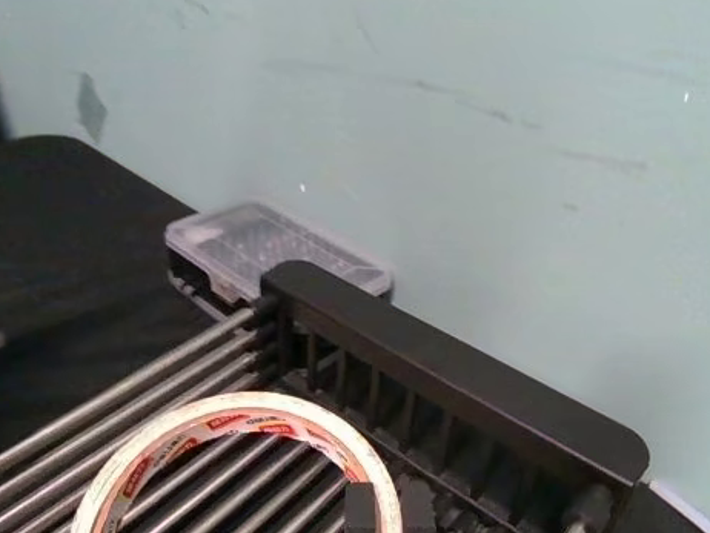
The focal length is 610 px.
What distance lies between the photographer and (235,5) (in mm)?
449

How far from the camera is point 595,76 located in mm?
282

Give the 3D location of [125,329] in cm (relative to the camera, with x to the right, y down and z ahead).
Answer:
(-16.4, 4.6, 43.3)

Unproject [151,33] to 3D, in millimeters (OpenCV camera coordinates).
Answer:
(-177, -202, 544)

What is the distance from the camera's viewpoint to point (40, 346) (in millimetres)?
414

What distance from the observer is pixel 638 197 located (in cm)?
28.6

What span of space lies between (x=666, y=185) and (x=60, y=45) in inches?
25.72

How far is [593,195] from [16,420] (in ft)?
1.146

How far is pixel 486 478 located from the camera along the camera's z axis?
0.291m

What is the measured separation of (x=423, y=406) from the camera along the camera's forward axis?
0.337 meters

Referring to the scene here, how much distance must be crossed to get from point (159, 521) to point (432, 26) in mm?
292

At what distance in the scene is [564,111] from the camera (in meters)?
0.298

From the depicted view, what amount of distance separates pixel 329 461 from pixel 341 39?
25.6 centimetres

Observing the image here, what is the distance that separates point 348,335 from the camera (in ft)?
1.017

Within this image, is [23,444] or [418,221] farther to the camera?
[418,221]

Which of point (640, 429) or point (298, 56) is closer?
point (640, 429)

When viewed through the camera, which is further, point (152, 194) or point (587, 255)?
point (152, 194)

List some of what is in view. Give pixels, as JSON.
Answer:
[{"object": "tape", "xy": [119, 492]}]
